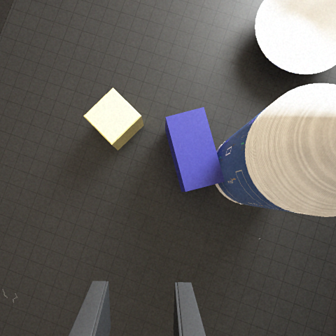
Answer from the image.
nearer to end effector the bottle seen at x=305, y=153 vs the cube seen at x=114, y=119 ... the bottle
sensor-to-bowl seen at x=304, y=33 distance ... 27.6 cm
the block seen at x=193, y=150 left-right relation to gripper ... right
vertical error from the tool axis to the block seen at x=193, y=150, wrist view ... 2.6 cm up
the block seen at x=193, y=150 distance to camera ... 22.7 cm
end effector line-up move for the bowl seen at x=304, y=33 ... 14.9 cm to the right; 12.4 cm up
